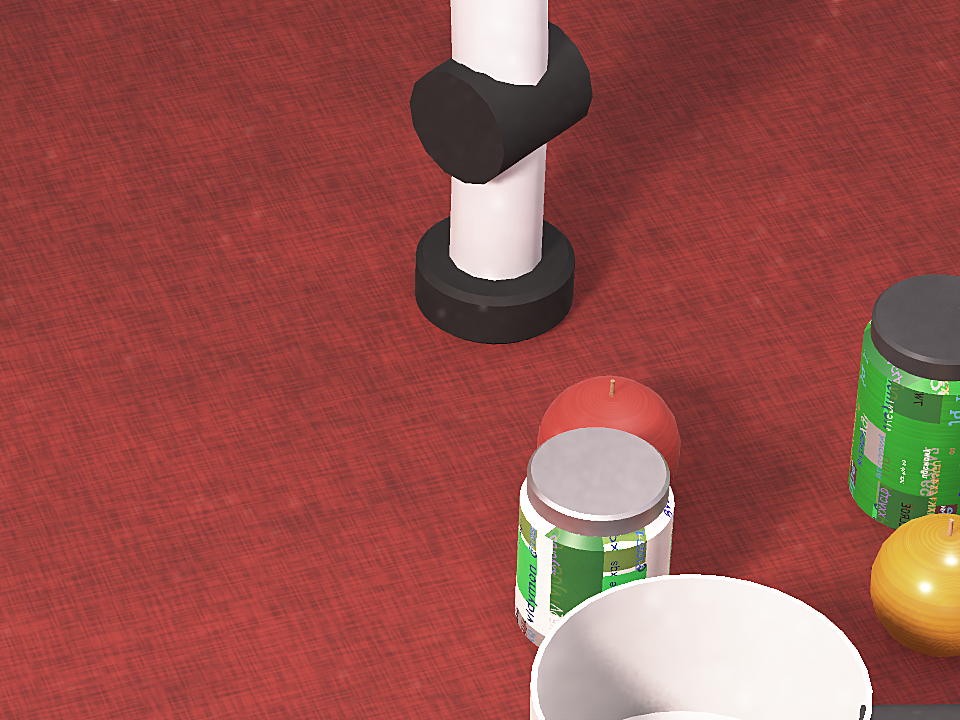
the surface at [500, 121] depth (cm) ... 248
the surface at [894, 362] range from camera (cm) ... 240
3D dist the jar at [589, 522] to the surface at [534, 480] (cm) ... 4
estimated depth of the jar at [589, 522] (cm) ... 231
3D distance between the surface at [312, 602] and the surface at [894, 362] (cm) ... 34
